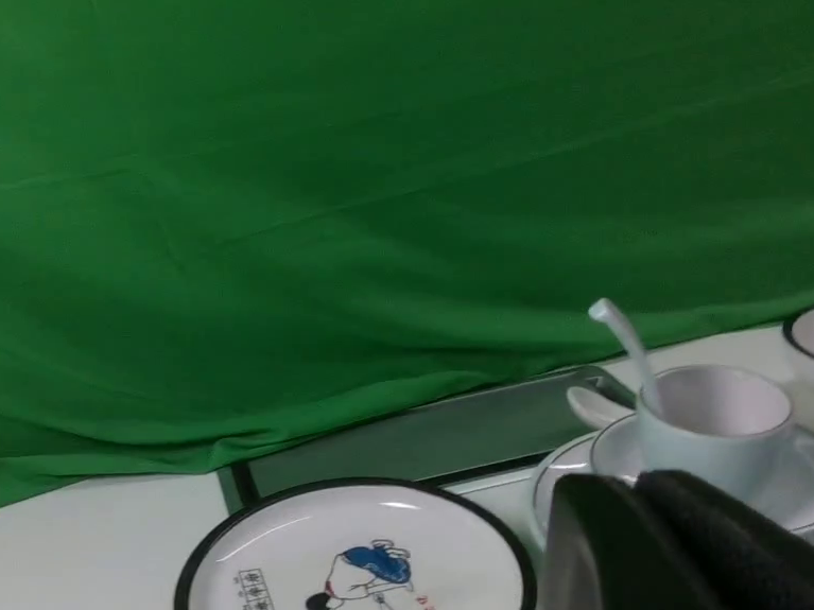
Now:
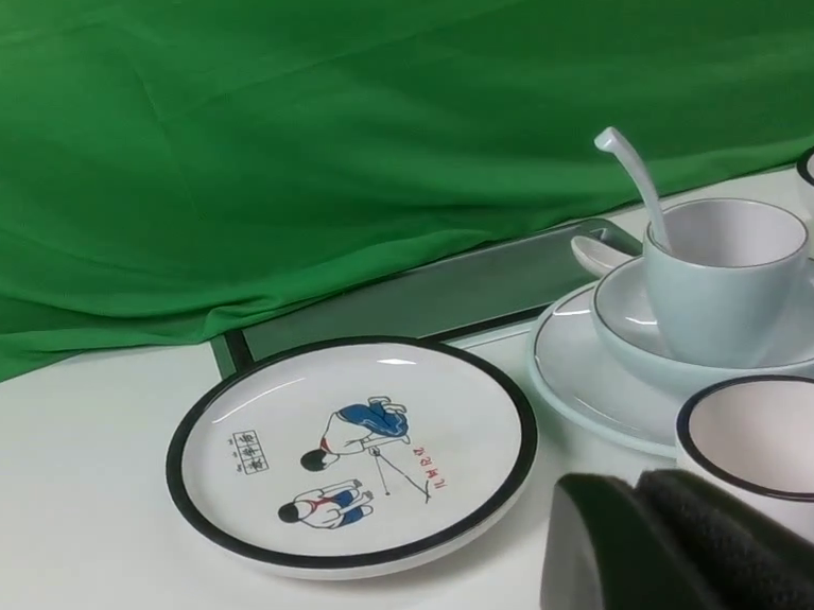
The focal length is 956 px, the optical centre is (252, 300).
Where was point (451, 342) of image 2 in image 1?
[451, 486]
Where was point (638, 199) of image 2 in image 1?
[630, 358]
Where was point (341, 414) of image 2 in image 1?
[345, 556]
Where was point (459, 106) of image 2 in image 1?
[461, 255]
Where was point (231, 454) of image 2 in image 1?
[237, 594]
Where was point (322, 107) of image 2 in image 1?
[332, 252]
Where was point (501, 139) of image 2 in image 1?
[501, 287]
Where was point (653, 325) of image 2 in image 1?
hidden
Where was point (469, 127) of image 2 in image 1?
[471, 275]
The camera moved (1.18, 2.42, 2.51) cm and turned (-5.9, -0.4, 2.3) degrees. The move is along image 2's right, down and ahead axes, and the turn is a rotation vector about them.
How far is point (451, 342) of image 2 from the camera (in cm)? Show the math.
In image 1: (451, 486)
Lens distortion: small
Corrected for the turn = (451, 486) rotated by (5.9, 0.4, -2.3) degrees = (460, 378)
Shift in y = 378 - 342 = 36 px
Pixels from centre = 378 - 300 = 78 px
Depth = (focal length * move down - pixels from centre * move ahead) / shift = (956 * 2.42 - 78 * 2.51) / 36 = (2313.52 - 195.78) / 36 = 2117.74 / 36 = 58.8 cm
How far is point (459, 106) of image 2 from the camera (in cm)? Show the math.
In image 1: (461, 255)
Lens distortion: small
Corrected for the turn = (461, 255) rotated by (5.9, 0.4, -2.3) degrees = (466, 147)
Shift in y = 147 - 106 = 41 px
Pixels from centre = 147 - 300 = -153 px
Depth = (focal length * move down - pixels from centre * move ahead) / shift = (956 * 2.42 - (-153) * 2.51) / 41 = (2313.52 - (-384.03)) / 41 = 2697.55 / 41 = 65.8 cm
